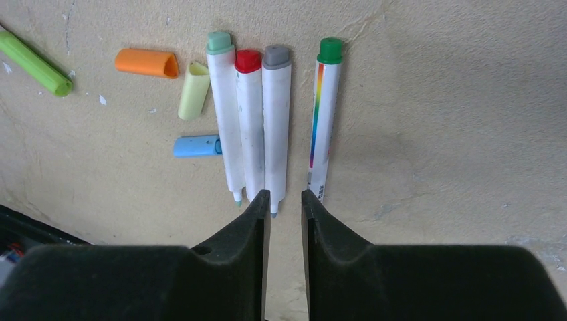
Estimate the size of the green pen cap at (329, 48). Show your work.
True span: about 1.0 cm
Endpoints: (329, 64), (330, 37)
Span in the image = sqrt((330 - 329)^2 + (64 - 37)^2) = 27 px
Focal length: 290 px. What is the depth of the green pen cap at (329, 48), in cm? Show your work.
Depth = focal length * true span / span in the image = 290 * 1.0 / 27 = 10.7 cm
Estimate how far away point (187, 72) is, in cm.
13.8
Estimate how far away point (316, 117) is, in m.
0.133
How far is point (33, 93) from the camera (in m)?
0.197
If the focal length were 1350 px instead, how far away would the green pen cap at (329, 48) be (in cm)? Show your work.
Depth = focal length * true span / span in the image = 1350 * 1.0 / 27 = 50.0 cm
